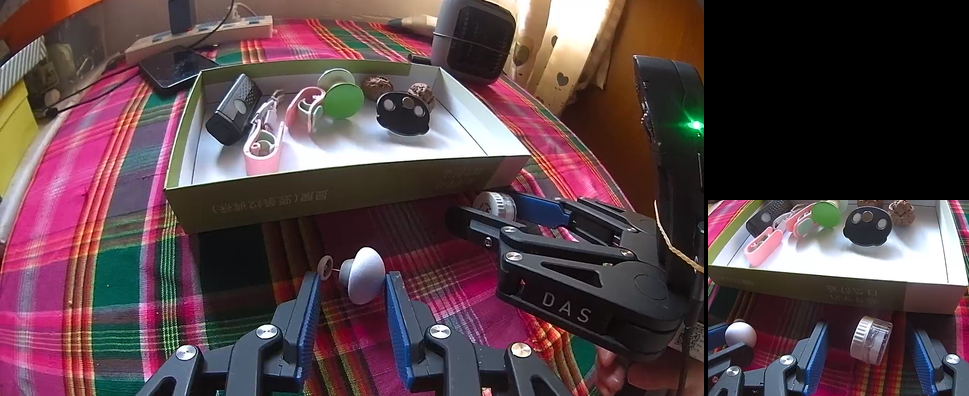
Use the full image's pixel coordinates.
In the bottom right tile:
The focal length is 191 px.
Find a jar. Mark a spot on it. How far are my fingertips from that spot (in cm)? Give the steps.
Where the fingertips would meet: at (868, 327), depth ≈ 12.9 cm
Jar: at (872, 340), depth ≈ 9.8 cm
Ahead = object depth − fingertip depth = 9.8 − 12.9 = -3.1 cm
Right of the fingertips ≈ 0.2 cm
Down from the fingertips ≈ -0.2 cm
Distance = √(ahead² + right² + down²) = √((-3.1)² + 0.2² + (-0.2)²) = 3.1 cm
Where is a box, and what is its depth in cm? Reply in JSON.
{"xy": [930, 301], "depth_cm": 11.5}
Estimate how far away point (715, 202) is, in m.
0.365
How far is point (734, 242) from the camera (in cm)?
19.0
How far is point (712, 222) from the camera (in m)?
0.282
